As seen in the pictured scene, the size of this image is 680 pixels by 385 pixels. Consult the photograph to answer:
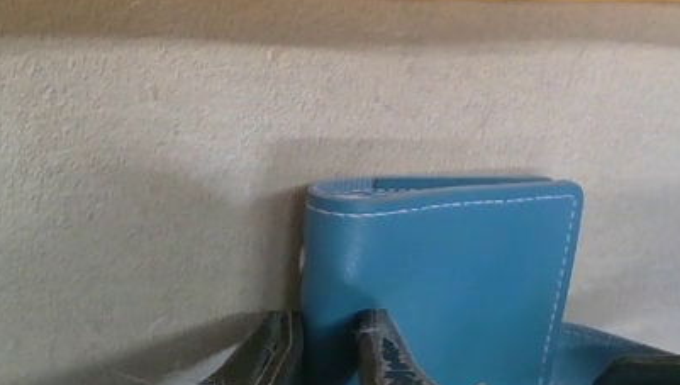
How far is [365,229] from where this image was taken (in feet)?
0.458

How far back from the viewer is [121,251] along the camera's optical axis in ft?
0.440

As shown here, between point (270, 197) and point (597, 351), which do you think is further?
point (597, 351)

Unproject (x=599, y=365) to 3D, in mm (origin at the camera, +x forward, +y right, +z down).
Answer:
(182, 66, 44)

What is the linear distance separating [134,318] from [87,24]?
5.4cm

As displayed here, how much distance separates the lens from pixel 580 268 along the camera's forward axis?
0.208 metres

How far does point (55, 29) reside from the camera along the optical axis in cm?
11.9

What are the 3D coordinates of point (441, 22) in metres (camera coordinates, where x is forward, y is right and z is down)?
(0.159, 0.022, -0.037)

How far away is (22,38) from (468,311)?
0.103 meters

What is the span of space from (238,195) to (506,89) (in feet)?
0.236

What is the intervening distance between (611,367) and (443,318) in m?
0.052

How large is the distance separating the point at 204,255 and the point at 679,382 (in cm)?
11.3

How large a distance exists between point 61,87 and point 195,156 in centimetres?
2.7

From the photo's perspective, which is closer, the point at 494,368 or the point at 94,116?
the point at 94,116

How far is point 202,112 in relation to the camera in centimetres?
13.6

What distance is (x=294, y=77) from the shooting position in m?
0.144

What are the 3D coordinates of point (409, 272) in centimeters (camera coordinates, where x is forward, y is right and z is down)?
(14.7, 1.4, 1.6)

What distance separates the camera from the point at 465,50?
16.5 cm

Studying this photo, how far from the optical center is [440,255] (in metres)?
0.151

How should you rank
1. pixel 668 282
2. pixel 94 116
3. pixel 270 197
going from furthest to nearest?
pixel 668 282, pixel 270 197, pixel 94 116

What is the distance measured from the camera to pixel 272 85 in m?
0.142

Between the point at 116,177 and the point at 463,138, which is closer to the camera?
the point at 116,177

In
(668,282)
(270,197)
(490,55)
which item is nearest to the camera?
(270,197)
